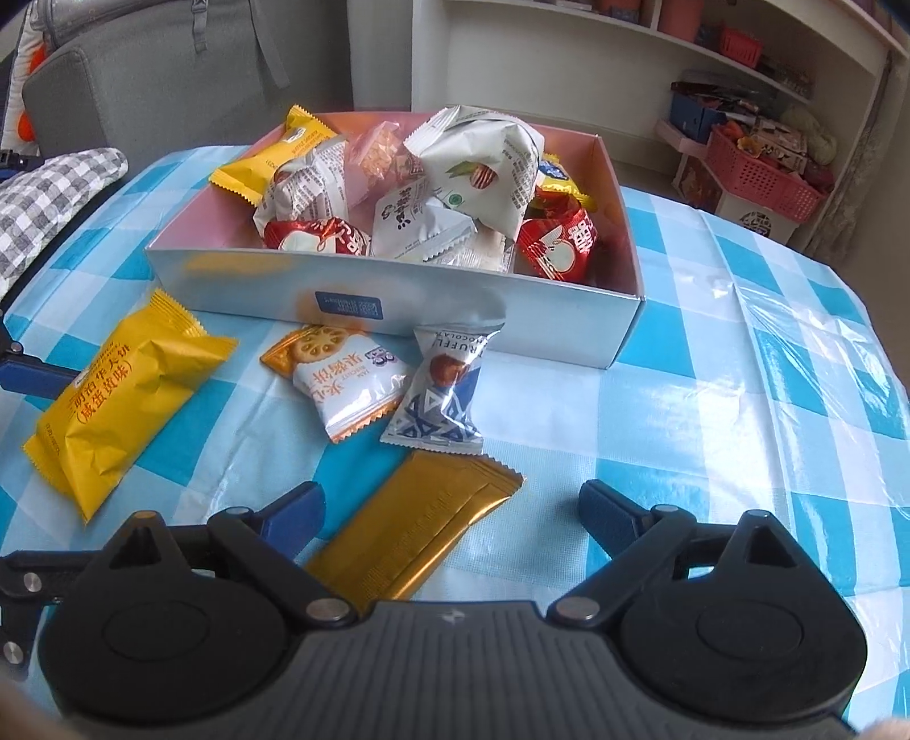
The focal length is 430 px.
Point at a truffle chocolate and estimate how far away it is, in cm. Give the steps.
Pixel: (441, 393)
Endpoints: (431, 451), (446, 329)
Apparent span = √((446 - 431)² + (451 - 329)²) = 123 px
Physical span ≈ 4.9 cm
Depth = focal length · physical span / apparent span = 430 · 4.9 / 123 = 17.1 cm
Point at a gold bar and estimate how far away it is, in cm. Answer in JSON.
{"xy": [421, 535], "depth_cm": 13.3}
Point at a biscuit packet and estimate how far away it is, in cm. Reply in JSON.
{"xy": [342, 382], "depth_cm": 17.2}
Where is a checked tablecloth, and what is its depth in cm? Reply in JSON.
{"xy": [740, 410], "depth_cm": 18.2}
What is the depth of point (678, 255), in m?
0.256
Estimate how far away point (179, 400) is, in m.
0.163
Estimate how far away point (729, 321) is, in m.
0.220
